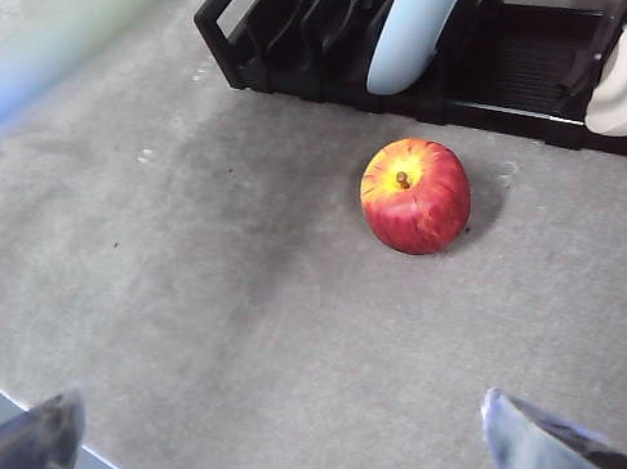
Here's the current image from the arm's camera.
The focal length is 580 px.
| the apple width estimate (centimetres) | 6.8 |
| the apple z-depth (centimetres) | 35.6 |
